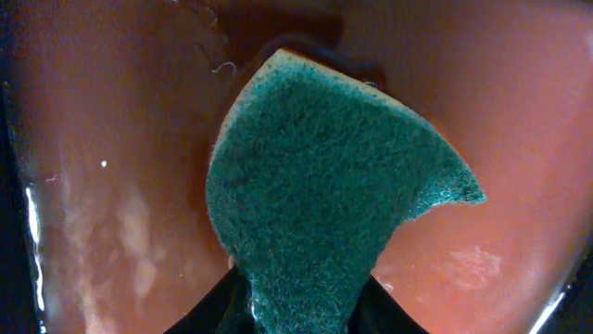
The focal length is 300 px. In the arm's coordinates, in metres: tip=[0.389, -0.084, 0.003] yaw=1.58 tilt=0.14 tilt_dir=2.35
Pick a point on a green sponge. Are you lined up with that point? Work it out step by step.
Green sponge: at (324, 186)
Going straight down, the gripper lands at: (295, 273)
Offset right in the image ~ 0.005 m
Offset up in the image ~ 0.038 m
Image right, in the arm's axes = (cos(yaw), sin(yaw)) = (cos(1.58), sin(1.58)) = (-0.009, 1.000)
Image up, in the arm's axes = (-sin(yaw), cos(yaw)) = (-1.000, -0.009)
Move = offset right * image right + offset up * image up = 0.005 * (-0.009, 1.000) + 0.038 * (-1.000, -0.009) = (-0.038, 0.005) m
New position = tip + move = (0.389, -0.084) + (-0.038, 0.005) = (0.351, -0.079) m
Distance to move = sqrt((-0.038)**2 + 0.005**2) = 0.038 m
Lined up (within 0.02 m)? 0.038 >= 0.02, so no
